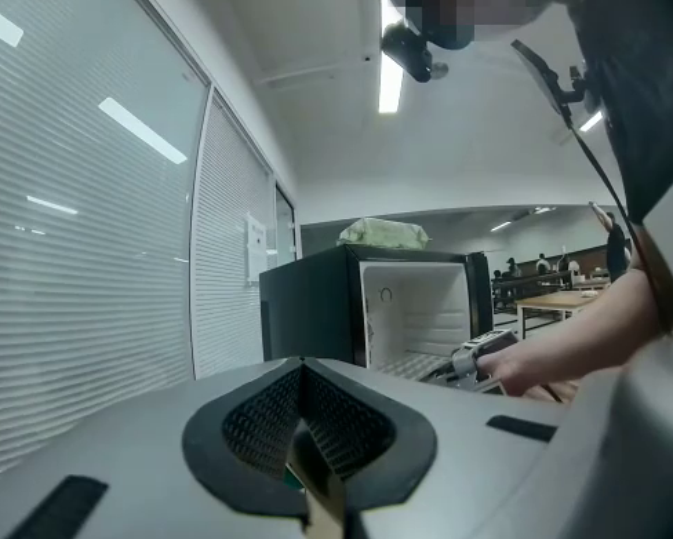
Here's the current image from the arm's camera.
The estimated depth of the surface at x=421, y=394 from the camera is 7 centimeters.
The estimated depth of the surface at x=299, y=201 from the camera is 288 centimeters.
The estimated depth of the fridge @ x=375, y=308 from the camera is 58 centimeters.
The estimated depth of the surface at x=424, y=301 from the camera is 58 centimeters.
